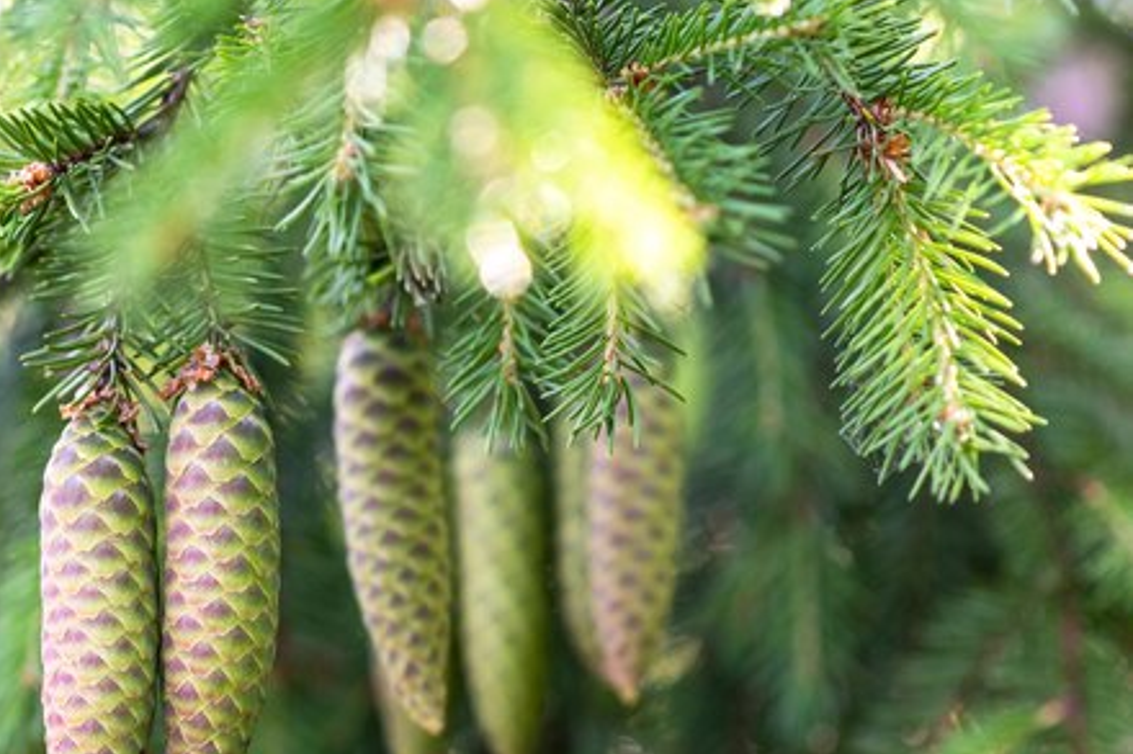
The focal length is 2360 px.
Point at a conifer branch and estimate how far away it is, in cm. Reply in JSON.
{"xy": [920, 322], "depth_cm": 52.7}
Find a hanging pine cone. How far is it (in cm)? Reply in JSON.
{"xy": [215, 593], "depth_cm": 53.0}
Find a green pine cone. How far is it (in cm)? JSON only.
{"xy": [93, 634], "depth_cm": 53.5}
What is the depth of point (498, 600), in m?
0.707
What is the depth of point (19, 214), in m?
0.553
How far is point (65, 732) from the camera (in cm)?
52.9
